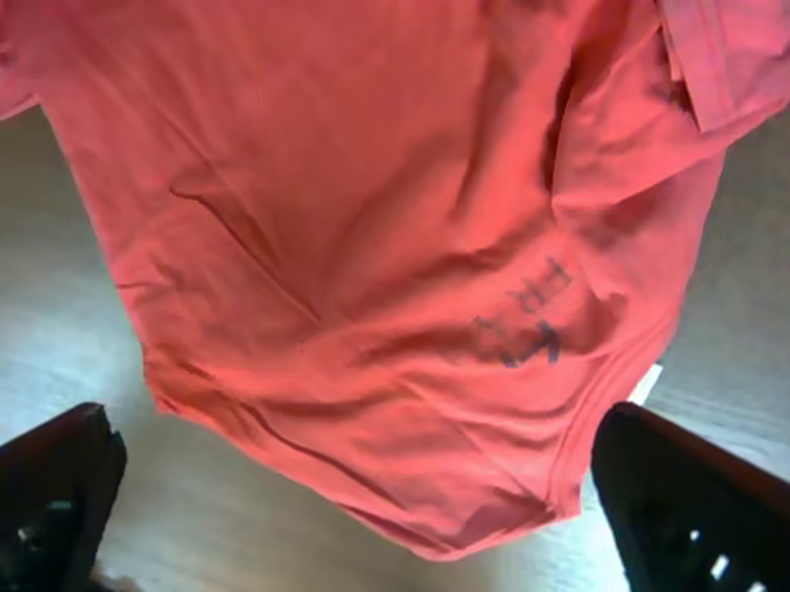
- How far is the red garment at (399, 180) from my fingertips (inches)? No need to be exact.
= 11
